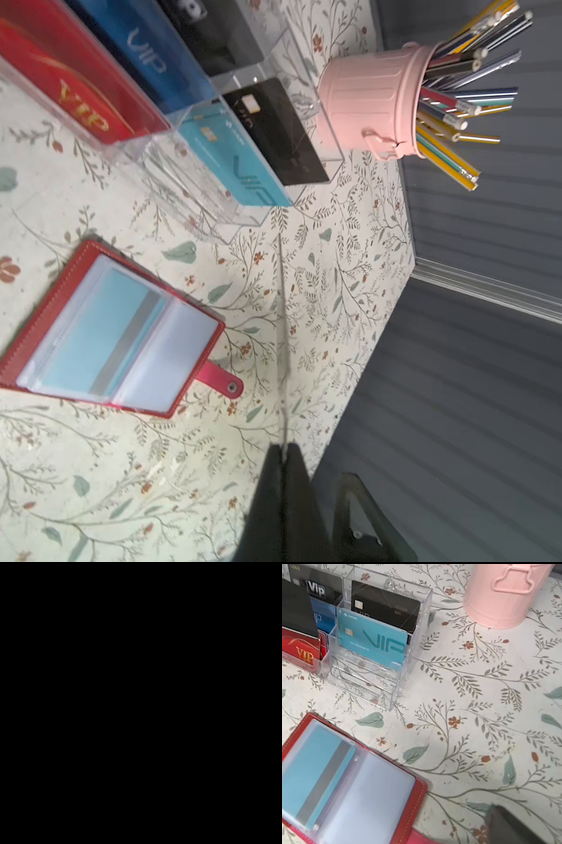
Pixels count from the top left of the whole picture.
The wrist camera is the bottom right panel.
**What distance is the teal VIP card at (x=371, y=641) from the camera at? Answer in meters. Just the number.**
0.294

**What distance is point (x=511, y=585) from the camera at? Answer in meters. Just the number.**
0.327

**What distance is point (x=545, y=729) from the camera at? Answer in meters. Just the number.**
0.327

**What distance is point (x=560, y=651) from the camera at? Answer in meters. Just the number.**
0.382

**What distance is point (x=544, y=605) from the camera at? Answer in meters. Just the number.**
0.422

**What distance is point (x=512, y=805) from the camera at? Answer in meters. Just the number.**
0.285

